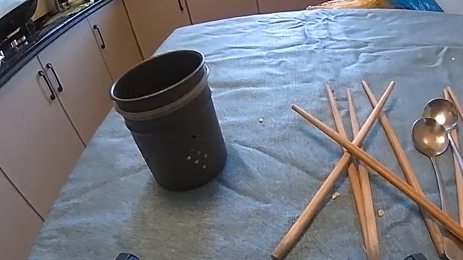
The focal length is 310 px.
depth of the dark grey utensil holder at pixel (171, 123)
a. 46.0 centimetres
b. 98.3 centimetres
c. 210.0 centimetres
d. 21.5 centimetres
d
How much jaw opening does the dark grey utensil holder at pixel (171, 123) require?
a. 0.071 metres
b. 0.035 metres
a
